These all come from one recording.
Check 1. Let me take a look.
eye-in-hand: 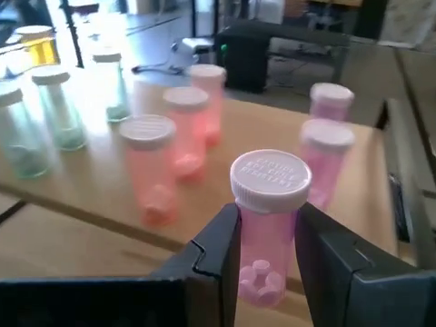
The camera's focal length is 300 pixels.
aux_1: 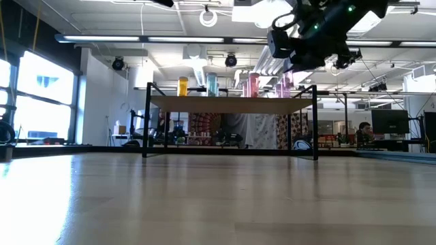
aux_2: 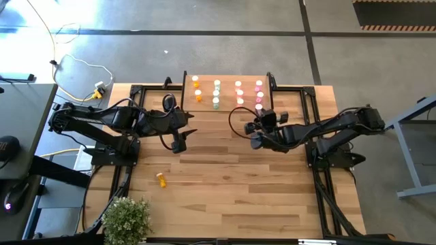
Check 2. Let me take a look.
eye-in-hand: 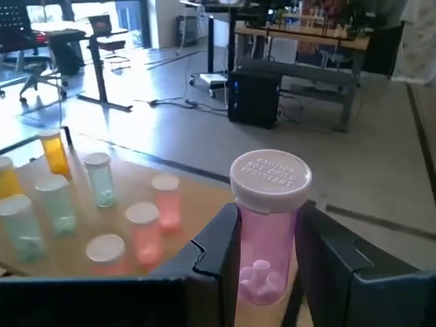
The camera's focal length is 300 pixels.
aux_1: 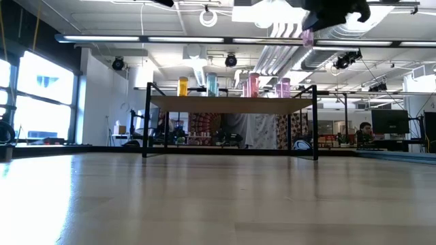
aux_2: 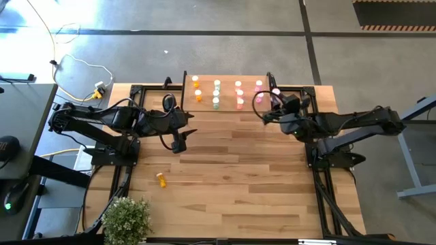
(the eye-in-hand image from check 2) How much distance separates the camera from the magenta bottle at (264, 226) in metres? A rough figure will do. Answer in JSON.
{"answer_m": 0.1}
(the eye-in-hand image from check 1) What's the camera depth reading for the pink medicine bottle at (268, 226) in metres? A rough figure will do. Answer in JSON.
{"answer_m": 0.1}
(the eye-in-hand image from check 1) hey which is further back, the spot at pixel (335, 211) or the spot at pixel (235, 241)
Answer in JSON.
{"answer": "spot at pixel (335, 211)"}
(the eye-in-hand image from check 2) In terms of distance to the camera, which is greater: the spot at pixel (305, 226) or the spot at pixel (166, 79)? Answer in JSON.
{"answer": "spot at pixel (166, 79)"}
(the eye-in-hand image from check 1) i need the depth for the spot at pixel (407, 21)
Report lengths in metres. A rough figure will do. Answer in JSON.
{"answer_m": 4.1}
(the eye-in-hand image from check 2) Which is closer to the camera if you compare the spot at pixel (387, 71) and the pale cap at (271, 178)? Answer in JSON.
{"answer": "pale cap at (271, 178)"}
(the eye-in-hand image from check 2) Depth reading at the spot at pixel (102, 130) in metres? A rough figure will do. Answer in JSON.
{"answer_m": 2.7}
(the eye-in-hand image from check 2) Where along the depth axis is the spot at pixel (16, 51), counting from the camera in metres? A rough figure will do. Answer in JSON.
{"answer_m": 2.1}
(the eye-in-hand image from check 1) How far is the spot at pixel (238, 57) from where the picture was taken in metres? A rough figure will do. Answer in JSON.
{"answer_m": 2.7}
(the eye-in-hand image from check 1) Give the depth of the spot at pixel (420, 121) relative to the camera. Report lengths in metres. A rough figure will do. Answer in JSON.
{"answer_m": 2.5}
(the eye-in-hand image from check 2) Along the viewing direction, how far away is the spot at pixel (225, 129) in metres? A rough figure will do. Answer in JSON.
{"answer_m": 2.8}
